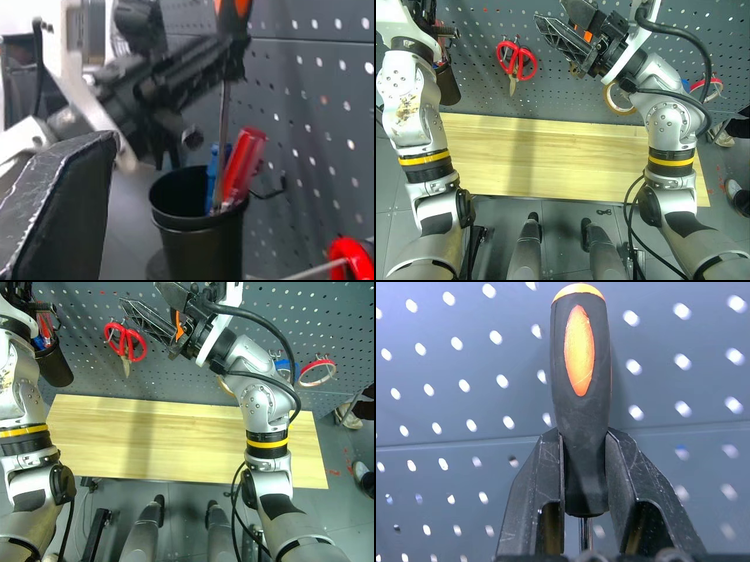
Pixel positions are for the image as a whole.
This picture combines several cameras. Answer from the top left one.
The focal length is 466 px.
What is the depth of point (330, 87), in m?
0.29
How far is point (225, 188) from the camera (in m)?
0.37
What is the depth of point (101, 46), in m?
0.26
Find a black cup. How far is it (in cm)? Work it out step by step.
Location: (199, 259)
Edge pixels: (164, 254), (242, 235)
Apparent span = √((242 − 164)² + (254 − 235)²) = 80 px
Actual span ≈ 6.6 cm
Distance from the camera = focal length × actual span / apparent span = 466 × 6.6 / 80 = 38.4 cm
